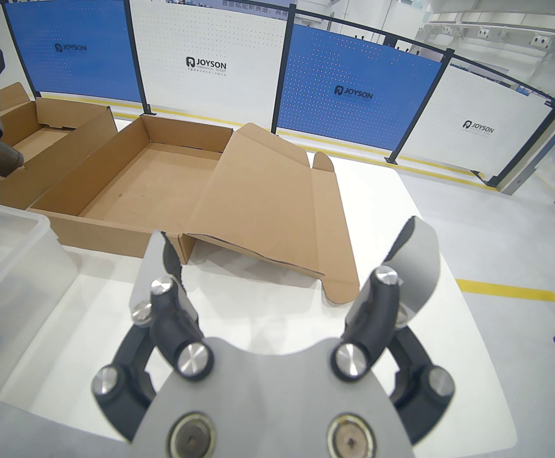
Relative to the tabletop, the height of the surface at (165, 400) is 21.0 cm.
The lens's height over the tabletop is 28.3 cm.
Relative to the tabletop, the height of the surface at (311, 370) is 21.5 cm.
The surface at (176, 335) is 20.3 cm above the tabletop.
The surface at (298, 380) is 21.5 cm above the tabletop.
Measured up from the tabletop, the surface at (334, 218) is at 0.0 cm.
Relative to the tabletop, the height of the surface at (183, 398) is 21.1 cm.
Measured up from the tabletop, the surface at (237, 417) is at 21.3 cm.
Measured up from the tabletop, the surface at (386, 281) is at 21.7 cm.
